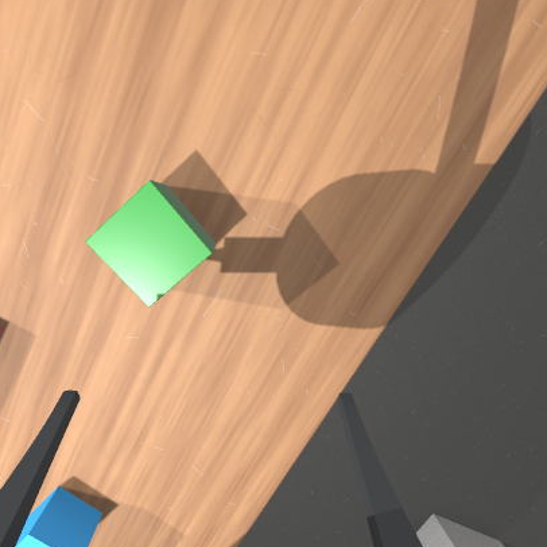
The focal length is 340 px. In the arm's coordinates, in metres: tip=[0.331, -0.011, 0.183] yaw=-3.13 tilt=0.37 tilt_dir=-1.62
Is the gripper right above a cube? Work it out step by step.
Cube: pixel (152, 241)
Where the gripper would land: (219, 314)
Offset right in the image ≈ -0.028 m
Offset up in the image ≈ 0.047 m
Image right, in the arm's axes = (cos(yaw), sin(yaw)) = (cos(-3.13), sin(-3.13)) = (-1.000, -0.012)
Image up, in the arm's axes = (-sin(yaw), cos(yaw)) = (0.012, -1.000)
Move = offset right * image right + offset up * image up = -0.028 * (-1.000, -0.012) + 0.047 * (0.012, -1.000) = (0.029, -0.047) m
Goal = tip + move = (0.331, -0.011) + (0.029, -0.047) = (0.360, -0.058) m
Length of the move = sqrt(0.029^2 + (-0.047)^2) = 0.055 m
Lined up (within 0.02 m)? 0.055 >= 0.02, so no
